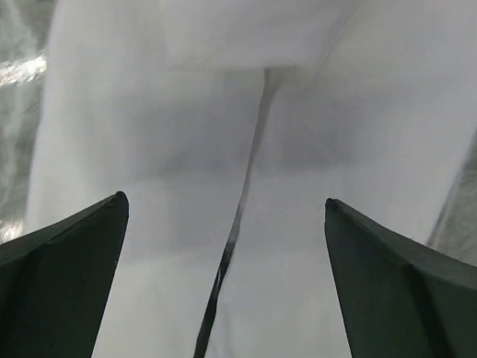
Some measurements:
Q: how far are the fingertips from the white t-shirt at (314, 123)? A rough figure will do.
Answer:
My estimate: 7 centimetres.
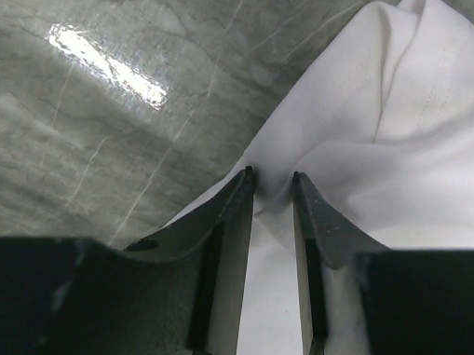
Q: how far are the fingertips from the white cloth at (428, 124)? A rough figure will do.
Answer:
My estimate: 7 centimetres.
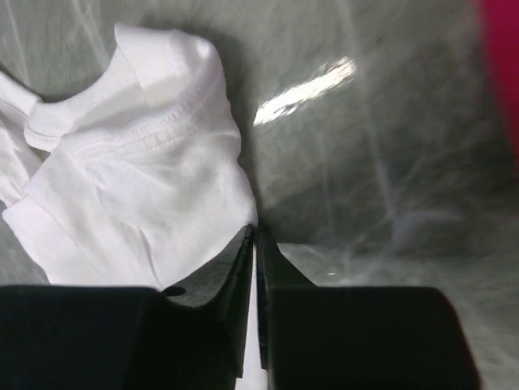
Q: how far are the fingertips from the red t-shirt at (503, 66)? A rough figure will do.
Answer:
My estimate: 11 centimetres.
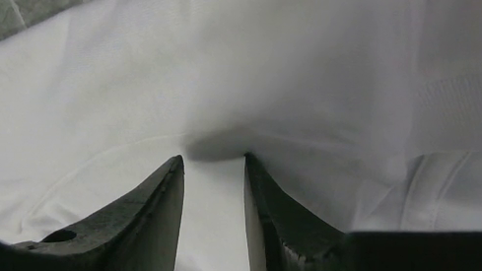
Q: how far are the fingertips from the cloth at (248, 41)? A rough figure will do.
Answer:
My estimate: 5 centimetres.
